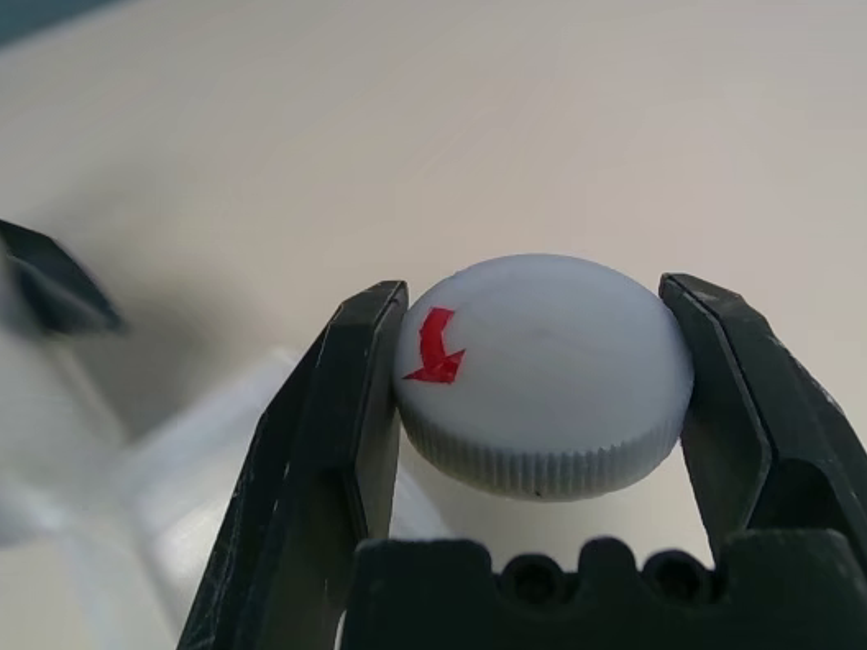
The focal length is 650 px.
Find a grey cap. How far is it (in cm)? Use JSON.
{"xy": [544, 373], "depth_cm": 10.4}
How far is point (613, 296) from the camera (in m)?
0.12
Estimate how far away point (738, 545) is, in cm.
6.1
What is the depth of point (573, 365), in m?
0.11
